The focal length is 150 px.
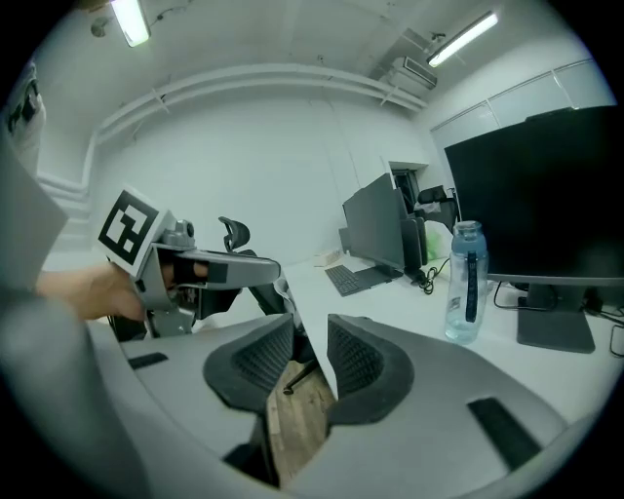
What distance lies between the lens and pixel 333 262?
1.179 m

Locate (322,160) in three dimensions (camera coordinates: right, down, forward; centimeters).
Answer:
(12.2, -97.9, 156.9)

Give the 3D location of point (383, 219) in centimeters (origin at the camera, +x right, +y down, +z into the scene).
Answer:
(26.3, -9.1, 50.3)

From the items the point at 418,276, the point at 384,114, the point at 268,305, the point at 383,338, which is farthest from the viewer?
the point at 384,114

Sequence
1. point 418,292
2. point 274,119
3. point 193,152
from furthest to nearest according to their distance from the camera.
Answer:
point 274,119, point 193,152, point 418,292

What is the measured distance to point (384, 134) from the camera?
5.959 ft

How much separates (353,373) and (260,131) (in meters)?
1.988

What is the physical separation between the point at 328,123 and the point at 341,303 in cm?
208.7

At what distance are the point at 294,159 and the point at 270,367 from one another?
1.749m

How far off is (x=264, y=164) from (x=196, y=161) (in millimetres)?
753

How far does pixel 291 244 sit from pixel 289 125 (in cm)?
142.1

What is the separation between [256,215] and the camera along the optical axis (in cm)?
139.3

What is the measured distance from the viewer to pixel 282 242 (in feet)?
4.801

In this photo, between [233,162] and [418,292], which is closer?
[418,292]

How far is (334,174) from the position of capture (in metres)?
1.609

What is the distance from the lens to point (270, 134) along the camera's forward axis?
1.410m

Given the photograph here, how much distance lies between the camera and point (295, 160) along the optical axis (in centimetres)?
149.0

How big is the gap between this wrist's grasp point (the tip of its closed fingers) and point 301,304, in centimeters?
55.4

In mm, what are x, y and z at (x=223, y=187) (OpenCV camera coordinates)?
(-880, -571, 1293)

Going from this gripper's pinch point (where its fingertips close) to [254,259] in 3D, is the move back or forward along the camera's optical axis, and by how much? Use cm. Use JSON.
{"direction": "forward", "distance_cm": 3.4}

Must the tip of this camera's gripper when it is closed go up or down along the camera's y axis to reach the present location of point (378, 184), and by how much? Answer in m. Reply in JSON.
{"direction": "up", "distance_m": 0.267}

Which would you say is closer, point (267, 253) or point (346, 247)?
point (346, 247)

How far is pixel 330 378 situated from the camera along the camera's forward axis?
24.8cm

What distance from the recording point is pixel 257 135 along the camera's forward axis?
1373mm

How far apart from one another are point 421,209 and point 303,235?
1396 millimetres

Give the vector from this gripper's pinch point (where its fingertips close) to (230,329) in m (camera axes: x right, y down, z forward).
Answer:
(-0.040, -0.003, -0.034)

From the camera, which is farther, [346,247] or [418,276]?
[346,247]
